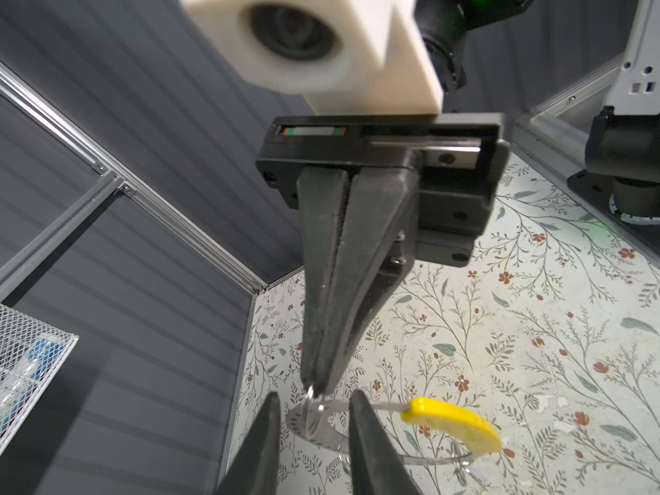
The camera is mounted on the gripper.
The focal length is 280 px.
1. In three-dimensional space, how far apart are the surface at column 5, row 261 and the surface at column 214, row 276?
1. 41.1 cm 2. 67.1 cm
1. 41.1 cm
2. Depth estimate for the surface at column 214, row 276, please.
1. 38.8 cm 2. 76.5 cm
2. 76.5 cm
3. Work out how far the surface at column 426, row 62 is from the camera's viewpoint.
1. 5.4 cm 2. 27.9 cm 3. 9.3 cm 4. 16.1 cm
3. 9.3 cm
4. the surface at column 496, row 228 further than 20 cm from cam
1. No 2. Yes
2. Yes
